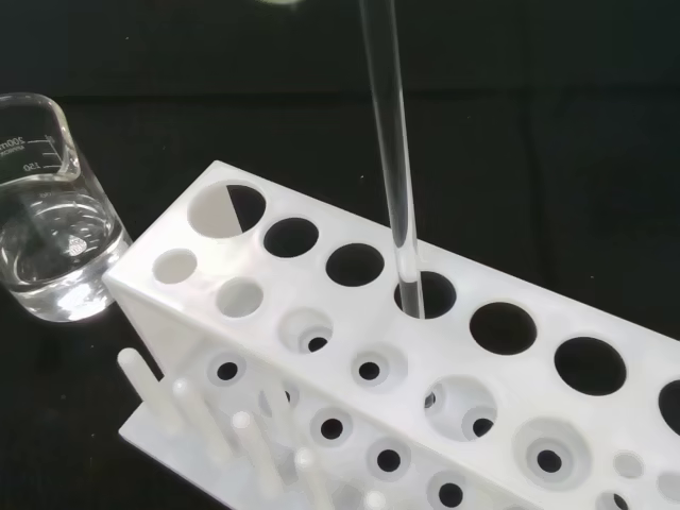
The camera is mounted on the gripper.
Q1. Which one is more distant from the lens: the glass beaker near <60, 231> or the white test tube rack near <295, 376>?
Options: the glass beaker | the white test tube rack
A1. the glass beaker

